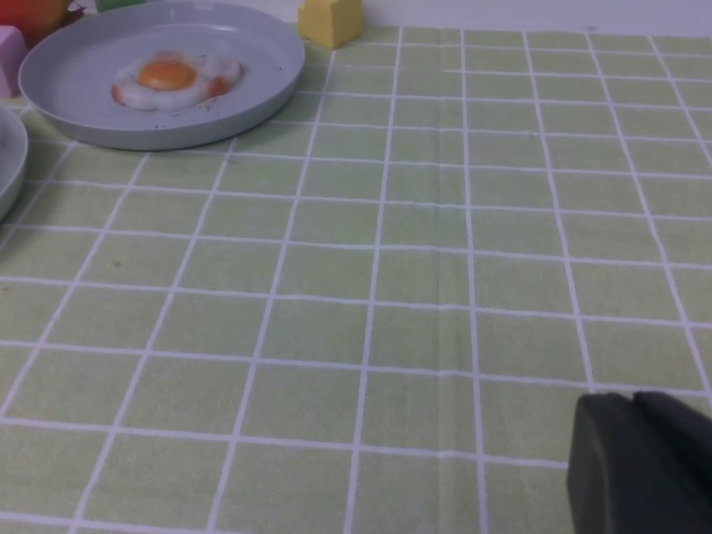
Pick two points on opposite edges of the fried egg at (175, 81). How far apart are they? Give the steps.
True size ≈ 8.2 cm
Endpoints: (115, 78), (234, 85)
Apparent size = √((234 - 115)² + (85 - 78)²) = 119 px
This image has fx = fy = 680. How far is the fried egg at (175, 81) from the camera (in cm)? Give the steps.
Depth = focal length × true size / apparent size = 680 × 8.2 / 119 = 46.9 cm
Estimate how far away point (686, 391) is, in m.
0.283
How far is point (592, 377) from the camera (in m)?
0.289
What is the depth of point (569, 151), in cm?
41.2
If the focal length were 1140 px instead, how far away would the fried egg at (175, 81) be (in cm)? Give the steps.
Depth = focal length × true size / apparent size = 1140 × 8.2 / 119 = 78.6 cm
